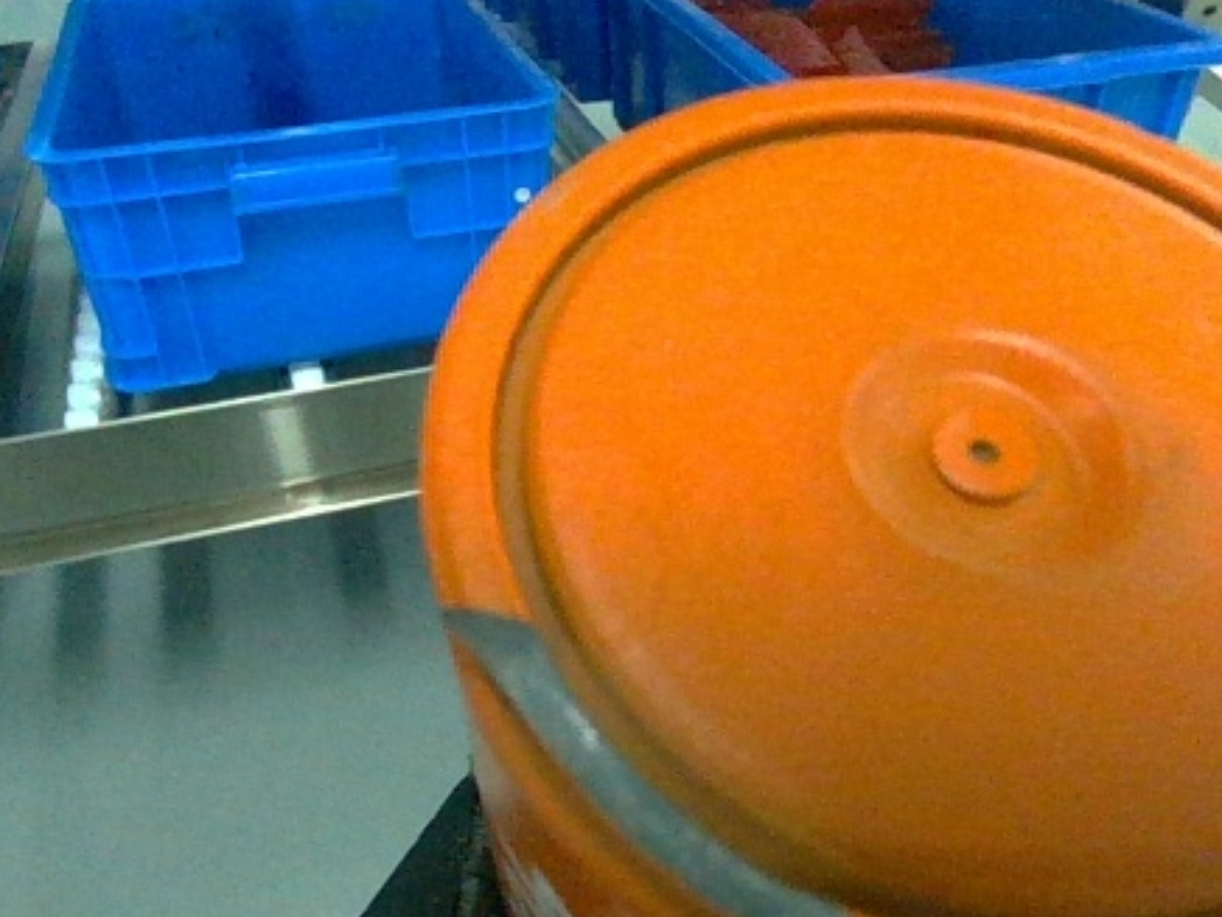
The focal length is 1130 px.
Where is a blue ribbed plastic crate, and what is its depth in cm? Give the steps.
Pixel: (287, 161)
Endpoints: (53, 201), (552, 112)
Apparent size = sqrt((552 - 53)^2 + (201 - 112)^2) = 507 px
Actual size ≈ 30.2 cm
Depth = focal length * actual size / apparent size = 1130 * 30.2 / 507 = 67.3 cm
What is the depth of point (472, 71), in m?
0.925
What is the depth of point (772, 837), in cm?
6.6
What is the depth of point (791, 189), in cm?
6.5
